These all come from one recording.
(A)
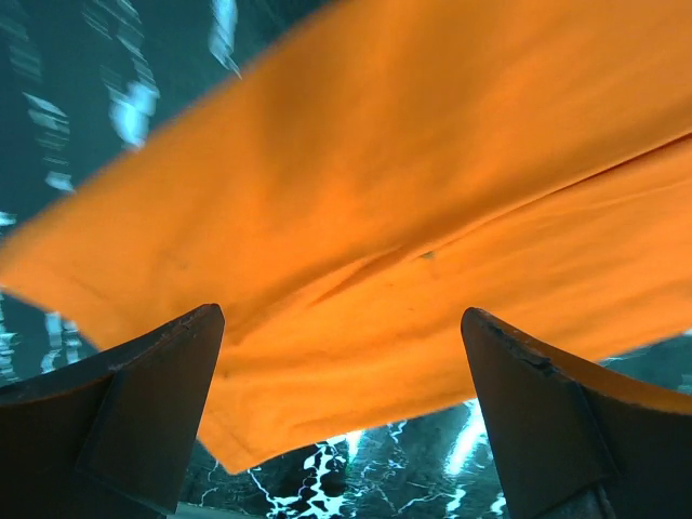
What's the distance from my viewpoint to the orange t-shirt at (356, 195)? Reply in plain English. That's 18.7cm.
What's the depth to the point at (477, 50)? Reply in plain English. About 15.7cm from the camera.
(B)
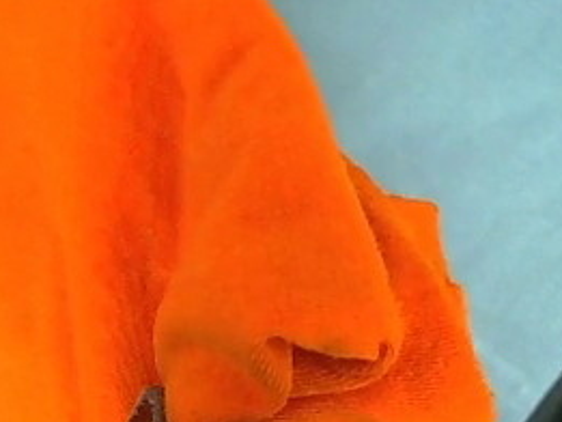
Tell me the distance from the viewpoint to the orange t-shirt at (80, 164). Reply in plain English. Roughly 18.7cm from the viewpoint.
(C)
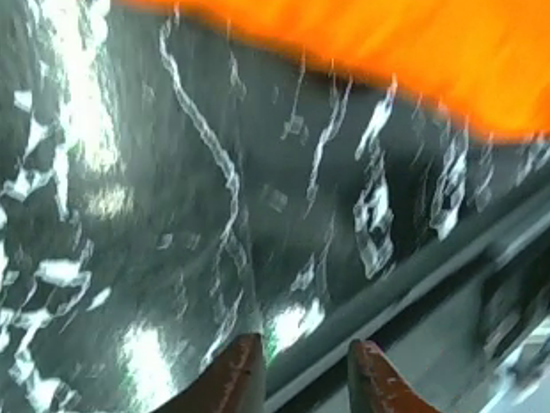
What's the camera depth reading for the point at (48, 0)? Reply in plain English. Around 17.0cm.
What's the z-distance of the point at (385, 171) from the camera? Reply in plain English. That's 29.6cm.
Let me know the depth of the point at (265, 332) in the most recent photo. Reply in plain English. 26.5cm or so.
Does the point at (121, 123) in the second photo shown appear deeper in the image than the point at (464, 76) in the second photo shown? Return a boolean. False
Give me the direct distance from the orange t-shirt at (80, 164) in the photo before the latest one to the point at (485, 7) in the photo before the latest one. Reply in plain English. roughly 13.4cm
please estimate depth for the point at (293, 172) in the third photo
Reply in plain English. Its depth is about 25.2cm.
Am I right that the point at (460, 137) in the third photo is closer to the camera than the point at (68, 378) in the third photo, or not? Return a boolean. False
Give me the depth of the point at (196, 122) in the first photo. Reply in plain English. It's 17.7cm away.
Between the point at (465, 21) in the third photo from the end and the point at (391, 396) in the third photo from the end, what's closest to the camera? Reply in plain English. The point at (465, 21) in the third photo from the end is in front.
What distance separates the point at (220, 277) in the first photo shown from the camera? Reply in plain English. 21.3cm or so.
